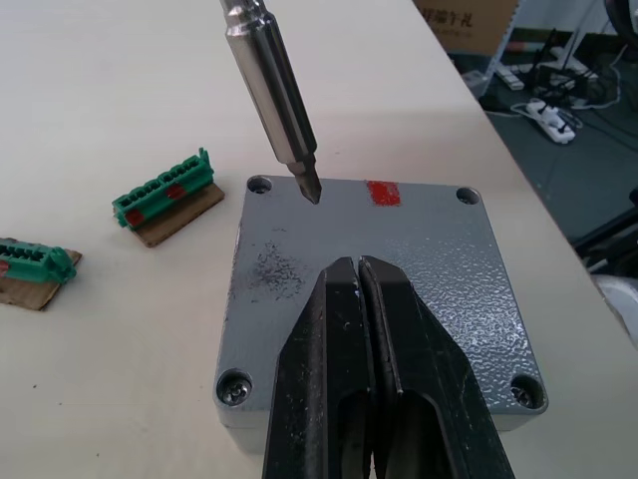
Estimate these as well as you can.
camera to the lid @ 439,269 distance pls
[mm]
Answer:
115 millimeters
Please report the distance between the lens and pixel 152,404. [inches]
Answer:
5.3 inches
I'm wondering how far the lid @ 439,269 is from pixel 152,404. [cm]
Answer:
10.6 centimeters
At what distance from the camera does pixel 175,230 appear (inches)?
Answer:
7.0 inches
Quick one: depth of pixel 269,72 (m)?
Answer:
0.072 meters
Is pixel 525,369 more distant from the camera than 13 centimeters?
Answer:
no
